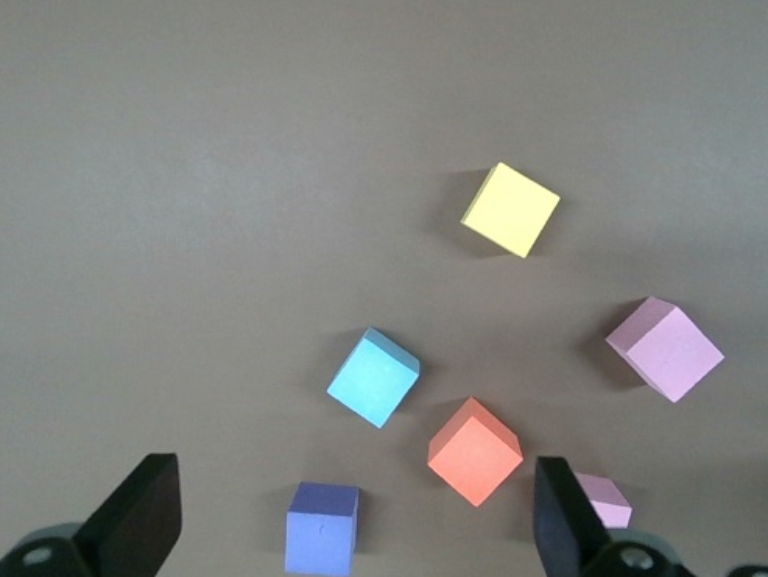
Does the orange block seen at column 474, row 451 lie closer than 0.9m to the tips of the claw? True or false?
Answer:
true
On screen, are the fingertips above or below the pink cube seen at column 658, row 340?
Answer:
In the frame, the fingertips are below the pink cube seen at column 658, row 340.
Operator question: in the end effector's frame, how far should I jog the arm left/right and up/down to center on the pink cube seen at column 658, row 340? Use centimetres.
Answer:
The sideways and vertical offset from the gripper's axis to the pink cube seen at column 658, row 340 is 23.9cm right and 3.7cm down.
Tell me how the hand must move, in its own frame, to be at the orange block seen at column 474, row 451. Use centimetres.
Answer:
The TCP reaches the orange block seen at column 474, row 451 after a tool-frame translation of 8.1cm right, 13.8cm down and 36.3cm forward.
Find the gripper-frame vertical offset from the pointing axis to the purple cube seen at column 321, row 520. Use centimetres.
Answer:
The gripper's vertical error to the purple cube seen at column 321, row 520, expressed in its own frame, is 20.7cm down.
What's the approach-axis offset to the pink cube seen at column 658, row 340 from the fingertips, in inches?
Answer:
Only counting the approach direction, the pink cube seen at column 658, row 340 is forward of the fingertip plane by 14.0in.
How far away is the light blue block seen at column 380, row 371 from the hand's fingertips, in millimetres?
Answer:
The Euclidean distance from the gripper fingertips to the light blue block seen at column 380, row 371 is 375mm.
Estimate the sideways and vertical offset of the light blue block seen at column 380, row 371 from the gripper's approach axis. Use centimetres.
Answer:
To line the gripper up with the light blue block seen at column 380, row 371 in its own frame, it should move 0.2cm left and 6.8cm down.
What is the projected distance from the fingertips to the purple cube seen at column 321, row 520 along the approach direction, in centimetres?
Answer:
The gripper's remaining advance to be level with the purple cube seen at column 321, row 520 is 37.1cm.
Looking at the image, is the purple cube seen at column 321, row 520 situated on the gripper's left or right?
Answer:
To center on the purple cube seen at column 321, row 520, the arm must translate left.
